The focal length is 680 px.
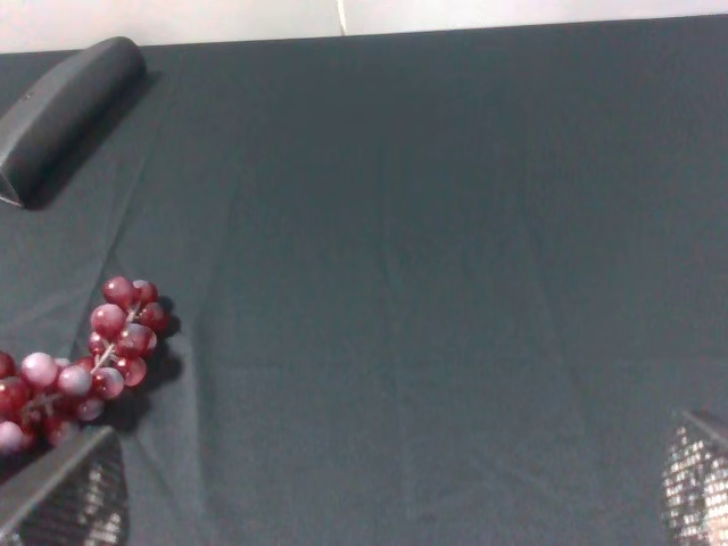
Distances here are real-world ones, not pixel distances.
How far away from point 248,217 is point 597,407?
0.278m

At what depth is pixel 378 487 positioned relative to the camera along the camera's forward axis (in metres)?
0.366

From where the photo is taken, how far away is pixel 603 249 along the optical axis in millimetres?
462

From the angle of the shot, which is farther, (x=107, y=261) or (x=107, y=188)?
(x=107, y=188)

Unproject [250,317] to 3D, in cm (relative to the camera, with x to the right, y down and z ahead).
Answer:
(-7.2, 2.7, 45.0)

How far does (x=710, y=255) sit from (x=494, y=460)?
208 mm

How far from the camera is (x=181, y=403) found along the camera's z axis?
41.2cm

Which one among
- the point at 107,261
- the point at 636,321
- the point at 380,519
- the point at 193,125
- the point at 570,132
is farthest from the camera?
the point at 193,125

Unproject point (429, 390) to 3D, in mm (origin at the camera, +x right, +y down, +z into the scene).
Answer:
(40, 66, 402)

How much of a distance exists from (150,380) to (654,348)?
0.304 metres

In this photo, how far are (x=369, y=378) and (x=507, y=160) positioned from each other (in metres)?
0.220

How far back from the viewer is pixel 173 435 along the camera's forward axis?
0.398m

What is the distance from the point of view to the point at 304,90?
2.027ft

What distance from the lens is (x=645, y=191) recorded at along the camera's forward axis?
0.494 m

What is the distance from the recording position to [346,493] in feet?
1.199

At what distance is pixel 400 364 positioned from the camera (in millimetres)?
416

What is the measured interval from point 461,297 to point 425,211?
0.085 meters

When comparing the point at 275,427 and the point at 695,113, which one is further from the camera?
the point at 695,113

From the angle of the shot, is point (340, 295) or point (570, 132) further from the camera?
point (570, 132)

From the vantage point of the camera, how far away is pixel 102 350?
0.415 meters

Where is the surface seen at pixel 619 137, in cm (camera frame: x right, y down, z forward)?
(20.1, -10.9, 53.6)

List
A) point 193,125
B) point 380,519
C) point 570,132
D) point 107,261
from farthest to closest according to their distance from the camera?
point 193,125 > point 570,132 > point 107,261 > point 380,519

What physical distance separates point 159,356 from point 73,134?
0.803ft
